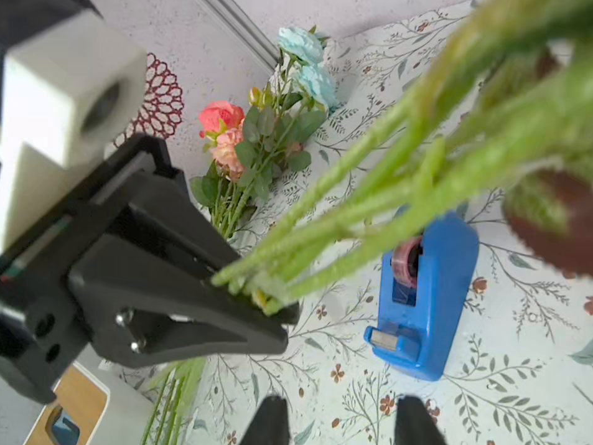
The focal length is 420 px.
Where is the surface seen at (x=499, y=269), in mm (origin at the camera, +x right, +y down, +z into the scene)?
(156, 32, 308)

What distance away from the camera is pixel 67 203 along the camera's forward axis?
17.3 cm

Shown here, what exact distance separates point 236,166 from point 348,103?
175 millimetres

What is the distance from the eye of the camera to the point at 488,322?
297 mm

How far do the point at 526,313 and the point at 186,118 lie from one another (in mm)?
705

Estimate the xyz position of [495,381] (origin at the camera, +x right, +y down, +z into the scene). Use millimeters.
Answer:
(135, 99, 277)

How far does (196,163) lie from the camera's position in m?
0.849

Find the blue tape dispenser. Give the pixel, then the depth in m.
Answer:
[421, 290], 0.297 m

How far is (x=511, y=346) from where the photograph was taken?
27.8 centimetres

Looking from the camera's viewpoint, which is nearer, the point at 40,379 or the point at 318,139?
the point at 40,379

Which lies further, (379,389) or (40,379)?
(379,389)

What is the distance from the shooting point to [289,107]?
1.949 feet

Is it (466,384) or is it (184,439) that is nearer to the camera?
(466,384)

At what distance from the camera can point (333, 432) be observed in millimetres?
350

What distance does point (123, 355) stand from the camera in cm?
18.9

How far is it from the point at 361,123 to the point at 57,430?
52.0 cm

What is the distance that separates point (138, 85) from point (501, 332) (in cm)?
27.2

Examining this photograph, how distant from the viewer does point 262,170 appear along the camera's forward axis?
1.879 ft
